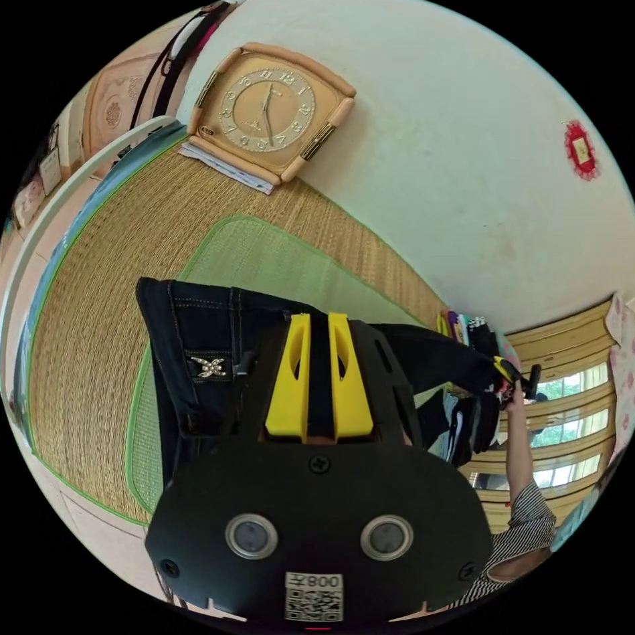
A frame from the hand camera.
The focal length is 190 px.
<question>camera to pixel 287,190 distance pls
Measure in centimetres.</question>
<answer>51.6 centimetres.</answer>
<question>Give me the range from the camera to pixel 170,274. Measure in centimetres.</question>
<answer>29.3 centimetres.</answer>
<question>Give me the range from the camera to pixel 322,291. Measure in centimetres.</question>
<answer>49.5 centimetres.</answer>
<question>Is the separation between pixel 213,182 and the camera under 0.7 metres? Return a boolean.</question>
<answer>True</answer>
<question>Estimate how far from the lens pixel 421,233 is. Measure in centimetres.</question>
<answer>67.3 centimetres.</answer>
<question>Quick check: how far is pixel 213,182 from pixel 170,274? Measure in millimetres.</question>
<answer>293 millimetres.</answer>
